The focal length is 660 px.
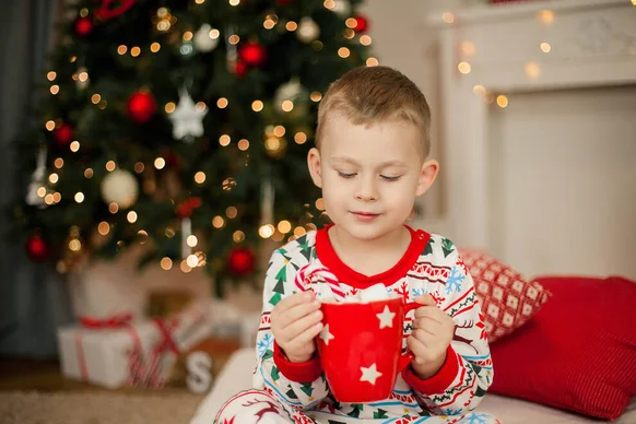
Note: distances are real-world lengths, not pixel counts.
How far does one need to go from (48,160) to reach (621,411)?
7.01 feet

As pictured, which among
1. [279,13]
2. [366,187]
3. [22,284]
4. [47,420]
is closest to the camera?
[366,187]

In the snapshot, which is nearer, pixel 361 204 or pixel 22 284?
pixel 361 204

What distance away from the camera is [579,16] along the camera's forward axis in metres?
2.27

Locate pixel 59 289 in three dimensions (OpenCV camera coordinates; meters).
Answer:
(-1.09, 0.32, 2.79)

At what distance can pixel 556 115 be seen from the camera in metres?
2.51

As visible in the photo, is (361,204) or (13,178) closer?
(361,204)

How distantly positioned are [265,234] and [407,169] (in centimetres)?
132

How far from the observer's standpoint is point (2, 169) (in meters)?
2.73

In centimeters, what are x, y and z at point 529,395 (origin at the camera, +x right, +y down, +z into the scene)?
(43, 38, 136)

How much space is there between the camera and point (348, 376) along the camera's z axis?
2.75 feet

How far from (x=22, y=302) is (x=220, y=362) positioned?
40.5 inches

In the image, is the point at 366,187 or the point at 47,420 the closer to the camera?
the point at 366,187

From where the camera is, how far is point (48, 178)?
96.7 inches

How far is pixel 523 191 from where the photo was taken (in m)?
2.63

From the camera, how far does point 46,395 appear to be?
2184 millimetres

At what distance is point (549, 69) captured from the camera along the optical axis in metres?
2.37

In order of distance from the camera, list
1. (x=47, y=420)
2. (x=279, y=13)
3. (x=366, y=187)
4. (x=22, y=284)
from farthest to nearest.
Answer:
(x=22, y=284) > (x=279, y=13) > (x=47, y=420) > (x=366, y=187)

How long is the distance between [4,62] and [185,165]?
3.23ft

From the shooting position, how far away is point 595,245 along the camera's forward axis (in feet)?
8.18

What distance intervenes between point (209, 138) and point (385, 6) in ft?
3.69

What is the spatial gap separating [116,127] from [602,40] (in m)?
1.70

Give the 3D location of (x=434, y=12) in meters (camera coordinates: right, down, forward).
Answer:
(0.50, -0.86, 2.85)
